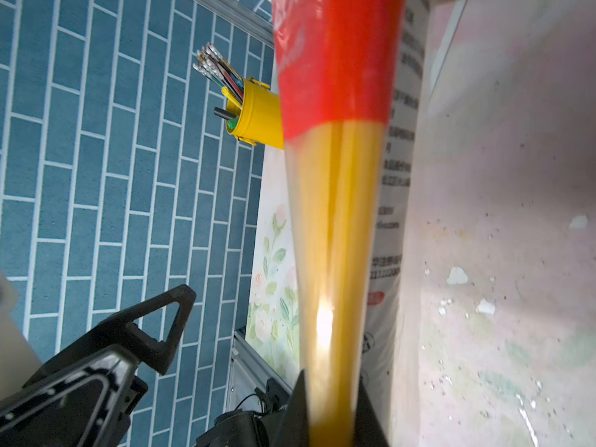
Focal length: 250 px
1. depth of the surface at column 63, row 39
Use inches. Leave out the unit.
18.8
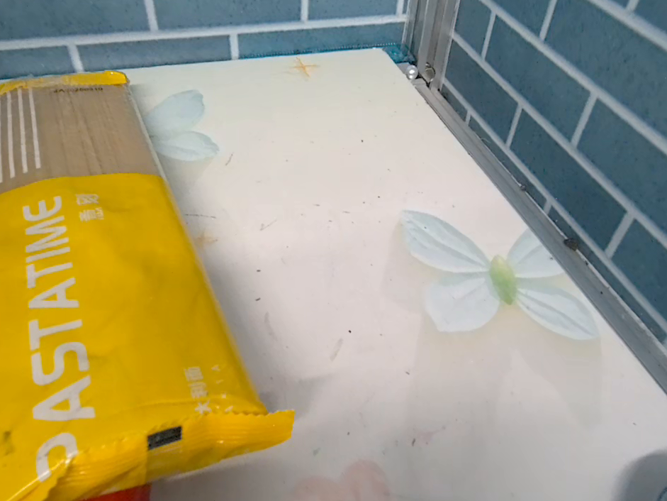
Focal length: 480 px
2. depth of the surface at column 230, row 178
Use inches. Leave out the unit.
11.7
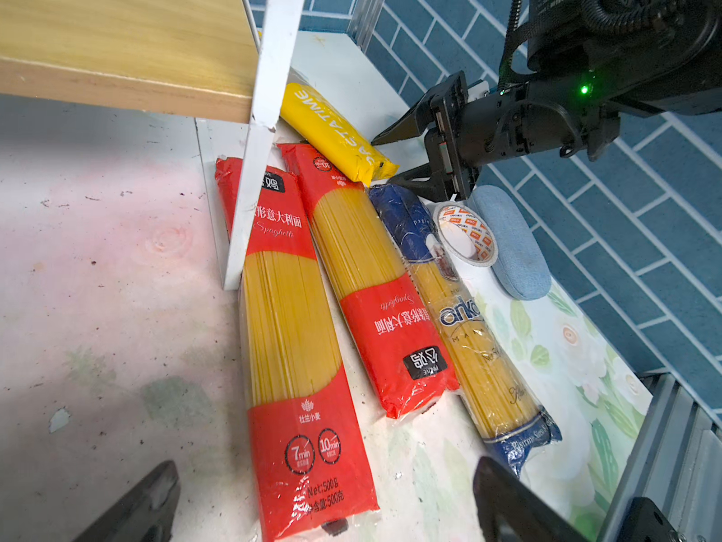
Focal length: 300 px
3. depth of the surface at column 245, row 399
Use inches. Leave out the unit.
7.7
